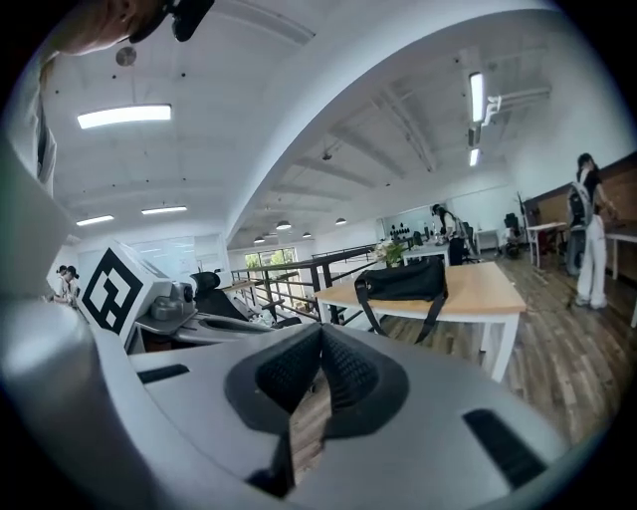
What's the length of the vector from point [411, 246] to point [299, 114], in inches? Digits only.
135.5
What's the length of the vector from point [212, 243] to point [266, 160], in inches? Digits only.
163.7
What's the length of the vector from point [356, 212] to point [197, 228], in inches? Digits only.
252.6
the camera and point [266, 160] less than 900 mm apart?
No
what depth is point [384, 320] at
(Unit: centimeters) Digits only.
181.4
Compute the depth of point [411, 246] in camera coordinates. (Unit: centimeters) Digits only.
328.1
